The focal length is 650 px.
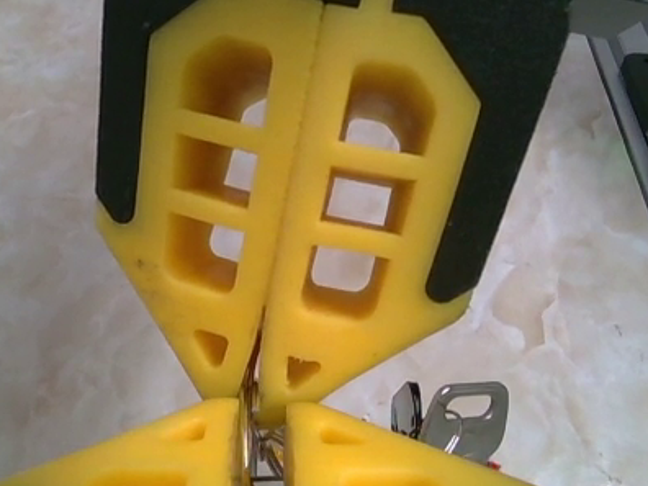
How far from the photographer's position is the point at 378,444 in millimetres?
79

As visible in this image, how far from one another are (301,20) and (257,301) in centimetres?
3.8

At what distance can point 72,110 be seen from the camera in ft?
1.343

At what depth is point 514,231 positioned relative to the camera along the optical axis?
0.348 meters

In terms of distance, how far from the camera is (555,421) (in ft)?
0.918

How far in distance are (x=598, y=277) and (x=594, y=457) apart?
0.308 feet

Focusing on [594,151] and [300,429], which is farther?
[594,151]

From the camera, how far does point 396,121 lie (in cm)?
8.7

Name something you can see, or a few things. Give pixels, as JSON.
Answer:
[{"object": "thin brass key", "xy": [243, 454]}, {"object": "silver key", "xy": [467, 419]}]

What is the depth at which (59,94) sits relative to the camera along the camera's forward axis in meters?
0.422

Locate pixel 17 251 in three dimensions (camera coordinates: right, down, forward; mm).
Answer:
(-164, 5, 330)

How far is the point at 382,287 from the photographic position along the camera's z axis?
0.086m

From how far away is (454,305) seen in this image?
3.41 inches

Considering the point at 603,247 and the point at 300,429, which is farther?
the point at 603,247

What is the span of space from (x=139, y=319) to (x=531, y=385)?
0.179 meters

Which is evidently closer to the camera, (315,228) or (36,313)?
(315,228)

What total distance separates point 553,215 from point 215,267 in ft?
0.973

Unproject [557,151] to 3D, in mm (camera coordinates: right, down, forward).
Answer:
(137, -55, 391)
